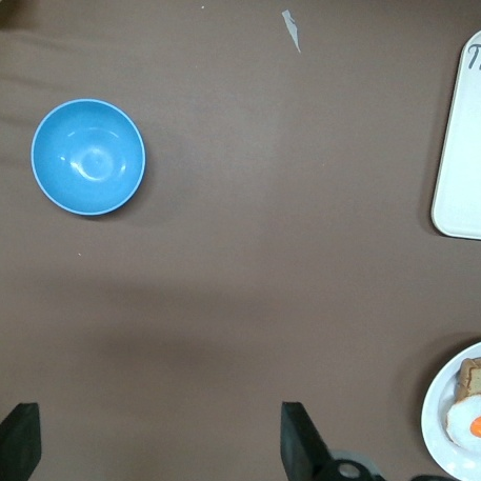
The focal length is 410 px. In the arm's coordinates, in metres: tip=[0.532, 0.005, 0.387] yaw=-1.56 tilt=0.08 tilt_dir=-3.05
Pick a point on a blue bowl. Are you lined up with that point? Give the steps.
Blue bowl: pixel (86, 144)
Going straight down, the gripper lands at: (178, 254)
Offset right in the image ≈ -0.112 m
Offset up in the image ≈ 0.143 m
Image right, in the arm's axes = (cos(yaw), sin(yaw)) = (cos(-1.56), sin(-1.56)) = (0.011, -1.000)
Image up, in the arm's axes = (-sin(yaw), cos(yaw)) = (1.000, 0.011)
Move = offset right × image right + offset up × image up = -0.112 × (0.011, -1.000) + 0.143 × (1.000, 0.011) = (0.142, 0.114) m
New position = tip + move = (0.532, 0.005) + (0.142, 0.114) = (0.674, 0.119) m
Length of the move = √(0.142² + 0.114²) = 0.182 m
Lined up (within 0.02 m)? 0.182 ≥ 0.02, so no
